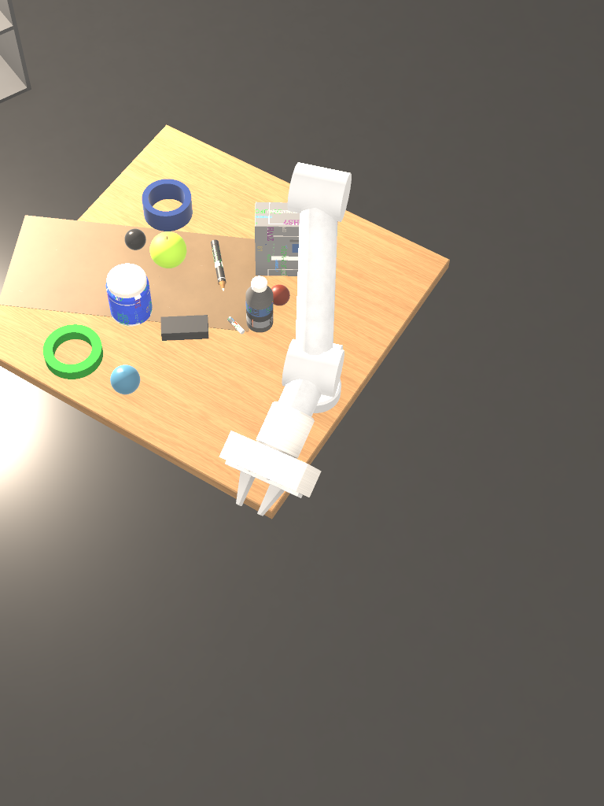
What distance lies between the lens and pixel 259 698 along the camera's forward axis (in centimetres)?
270.6

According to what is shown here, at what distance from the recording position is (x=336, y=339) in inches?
96.32

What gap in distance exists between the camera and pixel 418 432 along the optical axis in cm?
307.3

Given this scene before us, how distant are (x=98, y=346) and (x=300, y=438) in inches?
27.66

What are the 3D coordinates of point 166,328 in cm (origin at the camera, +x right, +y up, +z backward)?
(-26.6, 14.6, -242.2)

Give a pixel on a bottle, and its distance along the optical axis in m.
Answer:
(259, 305), 2.375 m

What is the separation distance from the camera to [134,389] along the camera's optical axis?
234.2 centimetres

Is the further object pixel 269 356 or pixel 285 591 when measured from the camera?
pixel 285 591

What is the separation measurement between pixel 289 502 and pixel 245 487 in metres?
1.115

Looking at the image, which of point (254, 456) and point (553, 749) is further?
point (553, 749)

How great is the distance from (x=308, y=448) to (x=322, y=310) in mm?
533

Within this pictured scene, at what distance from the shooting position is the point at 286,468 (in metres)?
1.814

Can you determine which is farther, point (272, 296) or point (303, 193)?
point (272, 296)

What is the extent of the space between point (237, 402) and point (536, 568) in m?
0.933

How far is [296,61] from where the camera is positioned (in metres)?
3.762

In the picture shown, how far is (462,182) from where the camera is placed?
3516mm

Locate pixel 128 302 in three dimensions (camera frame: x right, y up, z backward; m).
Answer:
(-0.334, 0.193, -2.380)

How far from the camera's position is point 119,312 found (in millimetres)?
2413
